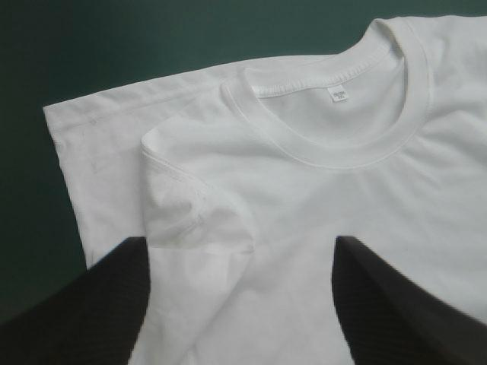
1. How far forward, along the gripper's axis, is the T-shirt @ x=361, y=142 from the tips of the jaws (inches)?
~8.6 in.
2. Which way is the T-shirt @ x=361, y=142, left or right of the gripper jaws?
Right.
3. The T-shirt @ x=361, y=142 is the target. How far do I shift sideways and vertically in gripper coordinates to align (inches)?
Right by 4.2 in and down by 1.1 in.
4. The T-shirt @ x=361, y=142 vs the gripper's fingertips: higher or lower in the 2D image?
Higher.
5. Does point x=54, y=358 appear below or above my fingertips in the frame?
Below.
